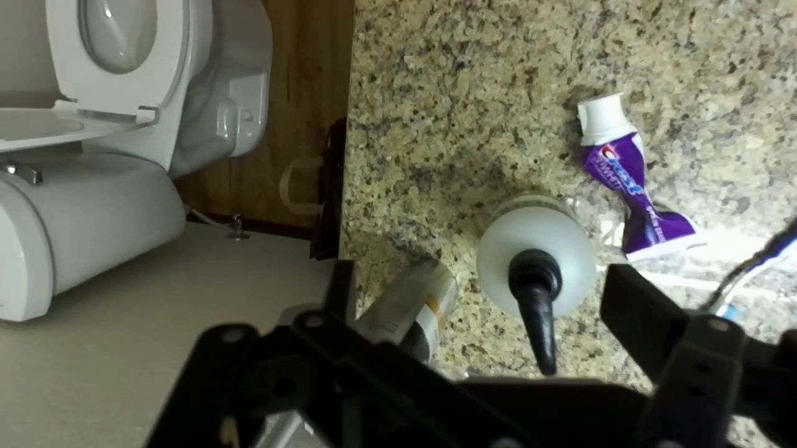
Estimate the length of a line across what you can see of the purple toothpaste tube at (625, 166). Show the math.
Actual size ≈ 12.4 cm
Opposite edges: (593, 99), (667, 253)
Size in pixels = √((667 − 593)² + (253 − 99)²) = 171 px
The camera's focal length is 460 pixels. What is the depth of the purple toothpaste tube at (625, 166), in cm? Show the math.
Depth = focal length × actual size / size in pixels = 460 × 12.4 / 171 = 33.4 cm
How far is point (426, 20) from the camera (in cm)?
36.8
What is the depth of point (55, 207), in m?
0.674
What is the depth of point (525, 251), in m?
0.248
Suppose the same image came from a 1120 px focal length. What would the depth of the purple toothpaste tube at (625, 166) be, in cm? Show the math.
Depth = focal length × actual size / size in pixels = 1120 × 12.4 / 171 = 81.2 cm
